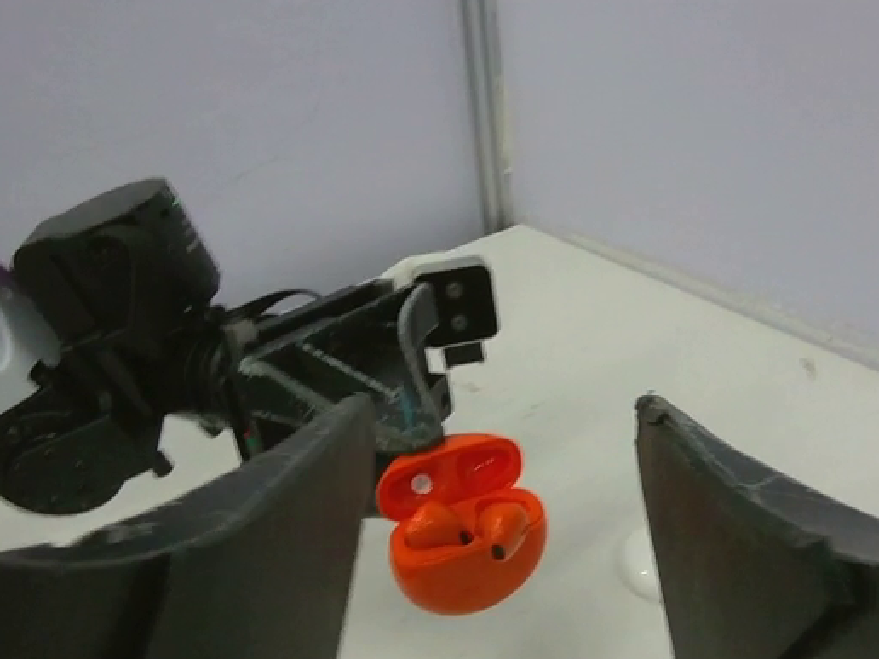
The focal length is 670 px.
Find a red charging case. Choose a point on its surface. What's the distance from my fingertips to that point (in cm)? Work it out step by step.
Where the fingertips would meet: pixel (504, 407), depth ≈ 14.9 cm
Red charging case: pixel (469, 535), depth ≈ 19.3 cm
Ahead = object depth − fingertip depth = 19.3 − 14.9 = 4.4 cm
Right of the fingertips ≈ -1.1 cm
Down from the fingertips ≈ 4.2 cm
Total distance = √(ahead² + right² + down²) = √(4.4² + (-1.1)² + 4.2²) = 6.2 cm
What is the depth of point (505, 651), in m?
0.37
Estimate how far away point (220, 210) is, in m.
0.71
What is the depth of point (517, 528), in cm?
19.3
